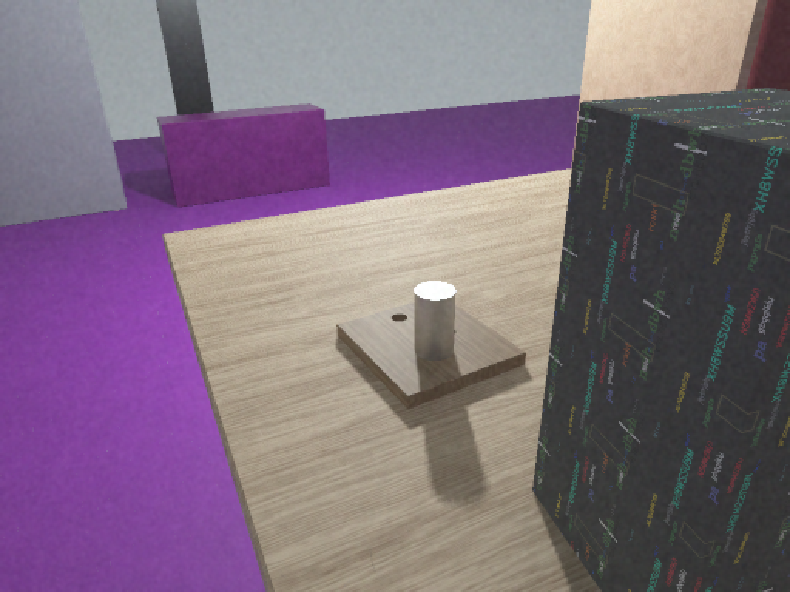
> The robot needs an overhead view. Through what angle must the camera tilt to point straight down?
Roughly 63°
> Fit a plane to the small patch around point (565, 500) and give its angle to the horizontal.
Roughly 90°
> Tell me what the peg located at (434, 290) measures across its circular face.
Roughly 0.029 metres
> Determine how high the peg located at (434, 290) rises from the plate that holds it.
Roughly 0.050 metres
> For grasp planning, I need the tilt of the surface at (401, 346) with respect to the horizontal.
Roughly 0°
